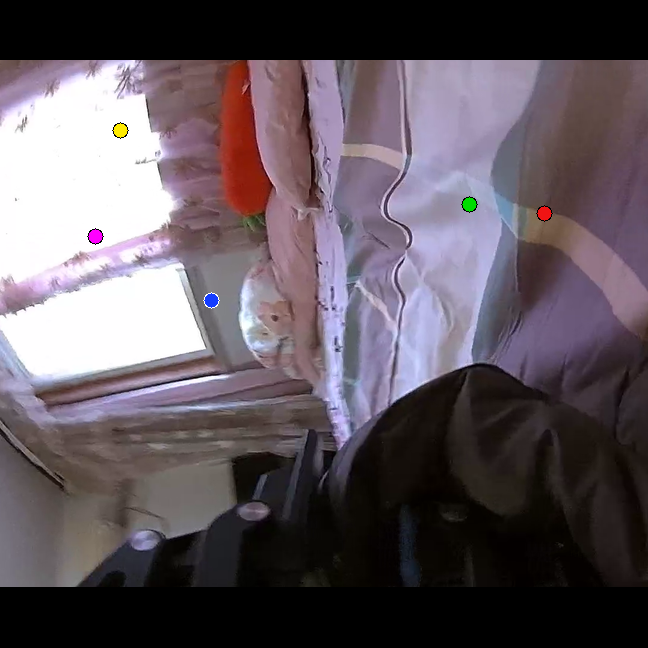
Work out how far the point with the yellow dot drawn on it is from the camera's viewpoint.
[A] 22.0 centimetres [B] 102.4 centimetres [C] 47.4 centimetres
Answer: B
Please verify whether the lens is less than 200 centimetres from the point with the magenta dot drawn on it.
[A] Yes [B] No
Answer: A
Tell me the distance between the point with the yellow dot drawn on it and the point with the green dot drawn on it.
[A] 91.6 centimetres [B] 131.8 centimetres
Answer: B
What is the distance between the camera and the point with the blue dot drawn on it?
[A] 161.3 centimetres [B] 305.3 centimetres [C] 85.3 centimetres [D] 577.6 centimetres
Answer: A
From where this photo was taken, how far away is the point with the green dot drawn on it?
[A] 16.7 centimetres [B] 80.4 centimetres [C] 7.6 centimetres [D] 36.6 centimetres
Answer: A
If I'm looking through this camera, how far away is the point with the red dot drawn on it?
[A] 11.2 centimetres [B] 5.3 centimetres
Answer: A
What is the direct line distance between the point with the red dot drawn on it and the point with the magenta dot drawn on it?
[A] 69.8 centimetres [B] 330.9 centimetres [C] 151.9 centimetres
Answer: C
